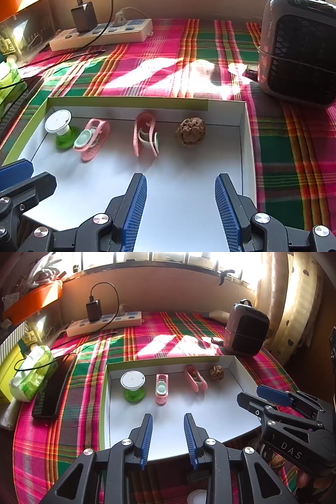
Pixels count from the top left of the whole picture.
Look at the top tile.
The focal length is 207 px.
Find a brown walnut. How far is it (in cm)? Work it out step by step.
Pixel: (190, 130)
Edges: (175, 132), (205, 130)
Apparent span = sqrt((205 - 175)^2 + (132 - 130)^2) = 30 px
True span: about 2.7 cm
Depth = focal length * true span / apparent span = 207 * 2.7 / 30 = 18.6 cm
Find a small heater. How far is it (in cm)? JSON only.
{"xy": [308, 46], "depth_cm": 17.4}
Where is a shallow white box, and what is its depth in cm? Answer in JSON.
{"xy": [180, 203], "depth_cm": 16.4}
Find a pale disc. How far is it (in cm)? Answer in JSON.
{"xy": [84, 138], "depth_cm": 19.0}
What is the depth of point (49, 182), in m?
0.124
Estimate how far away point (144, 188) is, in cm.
11.2
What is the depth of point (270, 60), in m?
0.206
